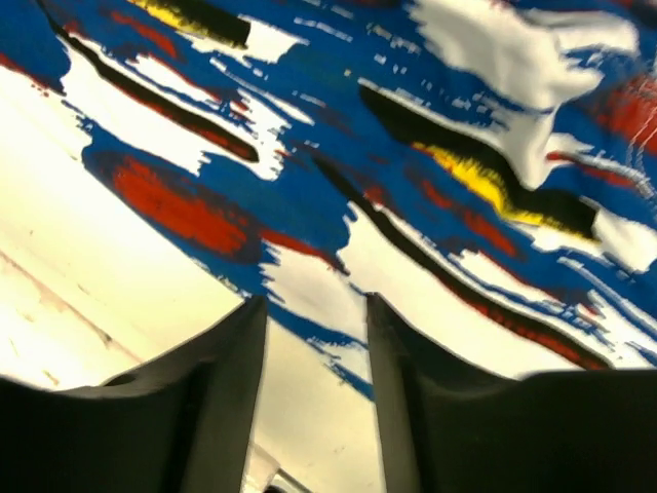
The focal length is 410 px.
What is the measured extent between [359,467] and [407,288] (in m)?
0.116

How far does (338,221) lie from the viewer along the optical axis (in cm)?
21.6

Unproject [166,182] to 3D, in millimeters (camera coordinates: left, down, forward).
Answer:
(97, -40, 239)

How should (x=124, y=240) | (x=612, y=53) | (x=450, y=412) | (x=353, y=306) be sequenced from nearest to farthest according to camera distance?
1. (x=450, y=412)
2. (x=612, y=53)
3. (x=353, y=306)
4. (x=124, y=240)

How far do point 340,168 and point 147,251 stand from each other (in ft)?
0.460

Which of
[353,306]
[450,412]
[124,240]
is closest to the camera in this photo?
[450,412]

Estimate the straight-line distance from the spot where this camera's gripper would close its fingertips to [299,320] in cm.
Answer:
8.3

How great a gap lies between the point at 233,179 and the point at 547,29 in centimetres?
16.5

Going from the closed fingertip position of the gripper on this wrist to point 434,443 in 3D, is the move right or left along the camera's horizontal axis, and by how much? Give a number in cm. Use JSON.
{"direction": "right", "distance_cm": 1.9}

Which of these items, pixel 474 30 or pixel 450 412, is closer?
pixel 450 412

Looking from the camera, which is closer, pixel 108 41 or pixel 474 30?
pixel 474 30

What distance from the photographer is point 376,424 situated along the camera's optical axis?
234 mm

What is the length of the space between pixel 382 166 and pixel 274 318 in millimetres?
105

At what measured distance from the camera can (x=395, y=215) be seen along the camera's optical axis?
0.686ft

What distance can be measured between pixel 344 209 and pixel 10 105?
249mm

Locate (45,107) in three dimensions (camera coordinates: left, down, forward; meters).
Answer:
(0.187, -0.093, 0.263)

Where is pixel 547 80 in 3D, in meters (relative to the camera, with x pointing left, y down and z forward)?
(-0.093, -0.072, 0.172)

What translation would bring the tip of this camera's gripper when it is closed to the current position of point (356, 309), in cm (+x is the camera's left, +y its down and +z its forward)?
(-1.9, 1.3, 7.1)

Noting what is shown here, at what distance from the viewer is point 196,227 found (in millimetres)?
237

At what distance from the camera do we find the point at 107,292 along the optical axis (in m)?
0.274

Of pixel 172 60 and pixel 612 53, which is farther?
pixel 172 60

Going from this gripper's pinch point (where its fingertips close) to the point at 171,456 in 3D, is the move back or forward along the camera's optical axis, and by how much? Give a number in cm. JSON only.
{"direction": "back", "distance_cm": 8.9}

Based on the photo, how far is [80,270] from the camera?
0.913 ft

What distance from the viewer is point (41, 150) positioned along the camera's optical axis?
0.906 ft

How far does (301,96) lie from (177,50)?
0.260 ft

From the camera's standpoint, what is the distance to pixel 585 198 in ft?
0.614

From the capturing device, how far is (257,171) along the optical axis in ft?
0.741
